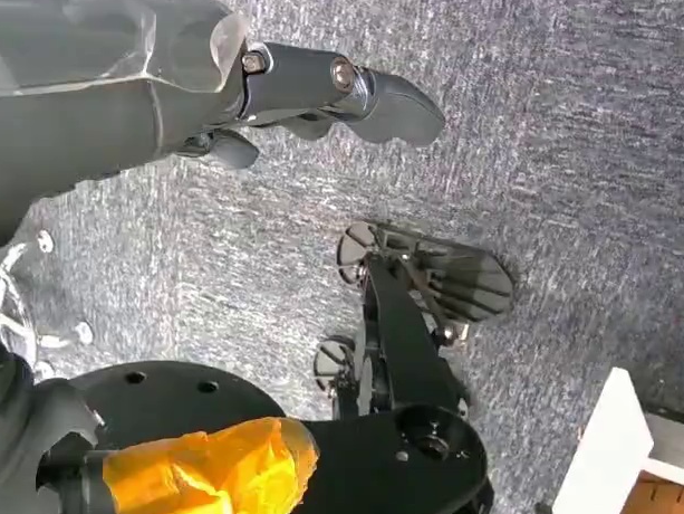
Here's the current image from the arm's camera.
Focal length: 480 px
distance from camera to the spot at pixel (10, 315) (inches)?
42.5 in
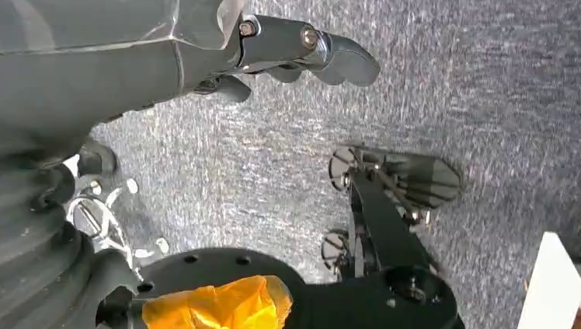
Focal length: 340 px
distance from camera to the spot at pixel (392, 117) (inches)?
24.4 in
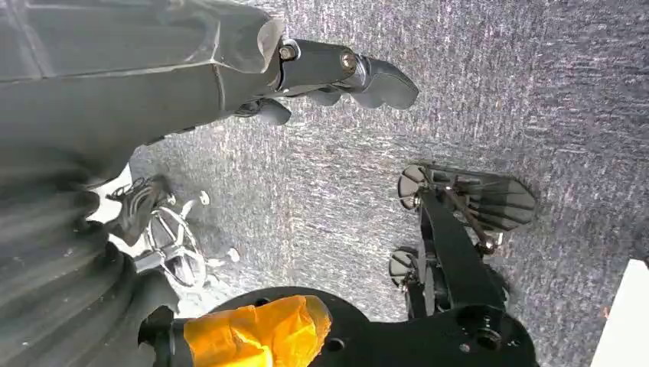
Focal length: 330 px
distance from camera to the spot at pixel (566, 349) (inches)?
24.2 in
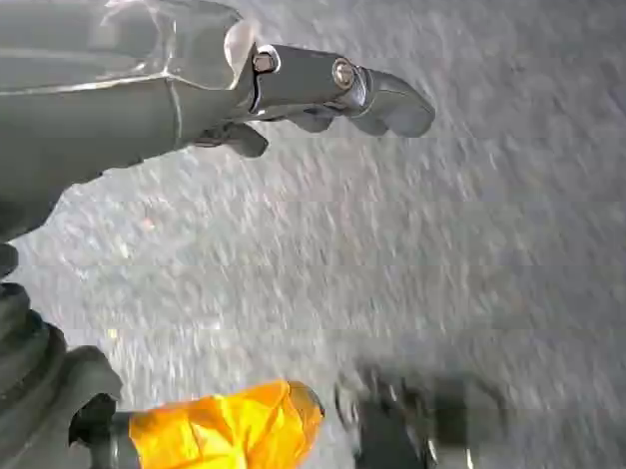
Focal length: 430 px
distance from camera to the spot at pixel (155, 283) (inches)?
35.0 in
